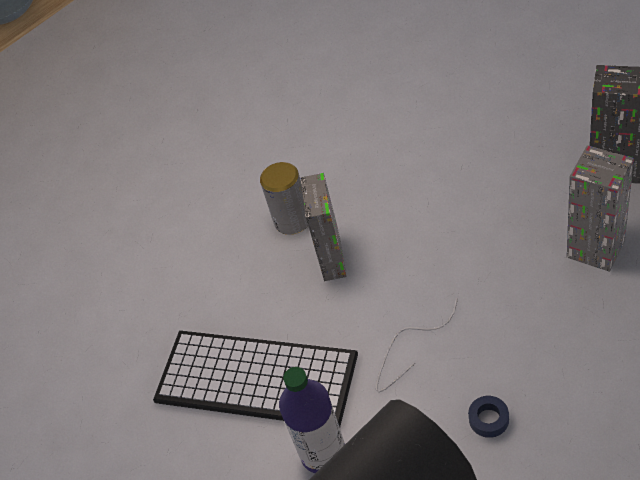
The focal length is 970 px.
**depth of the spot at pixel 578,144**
The estimated depth of the spot at pixel 578,144 from the camera is 1.71 meters.

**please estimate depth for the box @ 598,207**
In this image, the depth of the box @ 598,207 is roughly 1.43 meters.

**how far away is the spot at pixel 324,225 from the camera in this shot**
In camera coordinates, the spot at pixel 324,225 has a depth of 1.51 meters.

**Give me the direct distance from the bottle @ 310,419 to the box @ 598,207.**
Between the bottle @ 310,419 and the box @ 598,207, the distance is 0.53 meters.

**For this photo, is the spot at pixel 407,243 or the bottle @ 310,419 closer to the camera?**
For the spot at pixel 407,243 versus the bottle @ 310,419, closer to the camera is the bottle @ 310,419.

